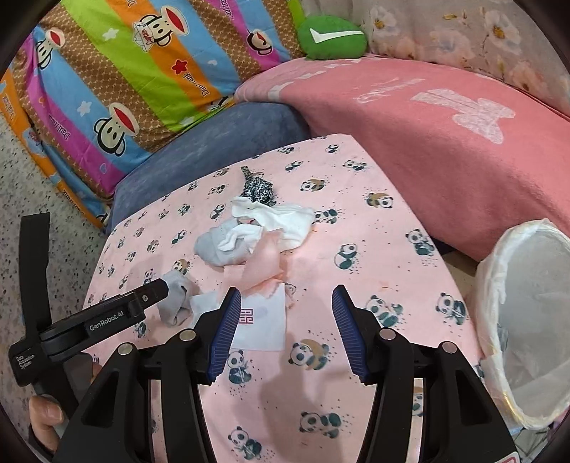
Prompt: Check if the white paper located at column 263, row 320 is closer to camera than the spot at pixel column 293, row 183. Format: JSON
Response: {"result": true}

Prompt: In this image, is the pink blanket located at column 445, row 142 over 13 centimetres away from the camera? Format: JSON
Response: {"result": true}

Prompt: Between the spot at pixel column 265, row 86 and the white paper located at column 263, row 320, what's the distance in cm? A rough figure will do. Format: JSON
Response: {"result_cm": 83}

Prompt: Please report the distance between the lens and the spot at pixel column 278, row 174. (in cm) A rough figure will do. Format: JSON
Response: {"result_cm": 35}

